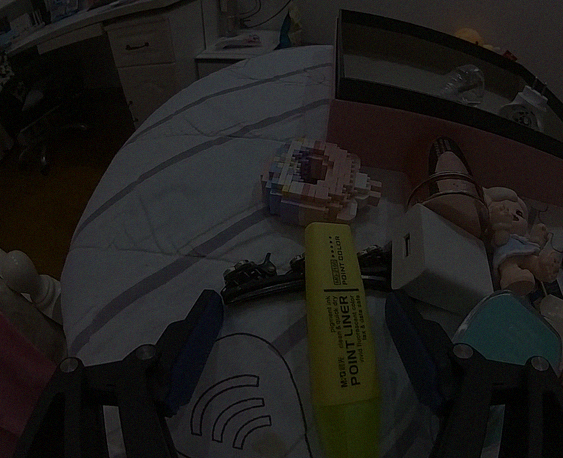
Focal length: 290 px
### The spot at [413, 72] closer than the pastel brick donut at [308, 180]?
nope

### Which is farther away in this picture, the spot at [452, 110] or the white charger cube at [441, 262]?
the spot at [452, 110]

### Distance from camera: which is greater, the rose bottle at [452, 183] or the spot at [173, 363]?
the rose bottle at [452, 183]

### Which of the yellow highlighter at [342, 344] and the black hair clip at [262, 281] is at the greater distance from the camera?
the black hair clip

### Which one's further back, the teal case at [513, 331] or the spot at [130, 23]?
the spot at [130, 23]

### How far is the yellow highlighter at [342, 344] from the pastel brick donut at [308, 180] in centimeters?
~8.5 cm

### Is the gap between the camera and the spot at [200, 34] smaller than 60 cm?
nope

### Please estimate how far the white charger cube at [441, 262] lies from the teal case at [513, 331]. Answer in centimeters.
~4.5 cm

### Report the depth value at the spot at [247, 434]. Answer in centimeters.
~9.0 cm

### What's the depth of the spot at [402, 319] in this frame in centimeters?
~9.2 cm

